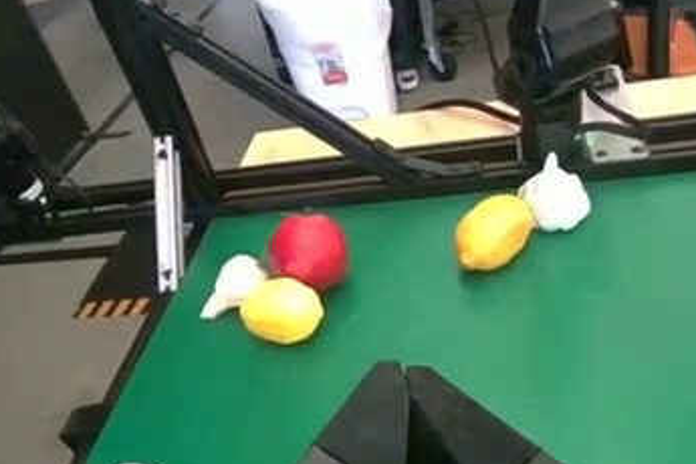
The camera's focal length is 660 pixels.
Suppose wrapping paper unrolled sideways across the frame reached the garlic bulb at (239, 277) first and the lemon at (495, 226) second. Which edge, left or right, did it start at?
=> Left.
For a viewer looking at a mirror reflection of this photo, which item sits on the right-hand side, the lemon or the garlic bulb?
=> The garlic bulb.
